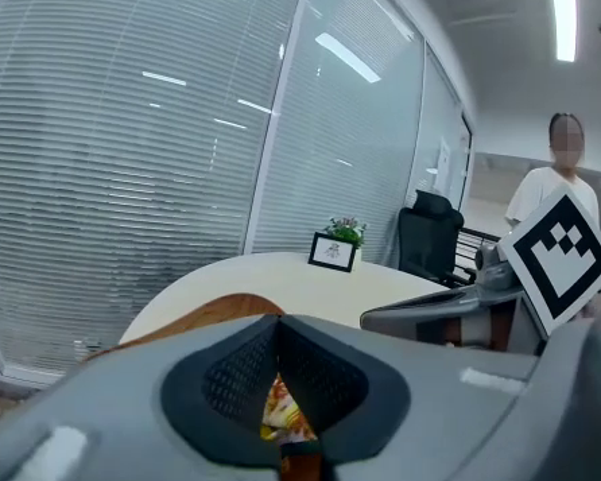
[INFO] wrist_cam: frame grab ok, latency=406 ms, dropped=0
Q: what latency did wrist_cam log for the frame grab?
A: The wrist_cam frame grab latency was 406 ms.
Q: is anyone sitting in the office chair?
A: No, it's empty
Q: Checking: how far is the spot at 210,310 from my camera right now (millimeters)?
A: 226 mm
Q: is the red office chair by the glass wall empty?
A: The chair is black, and it's empty
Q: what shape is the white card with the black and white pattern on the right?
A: Square, tilted on its corner
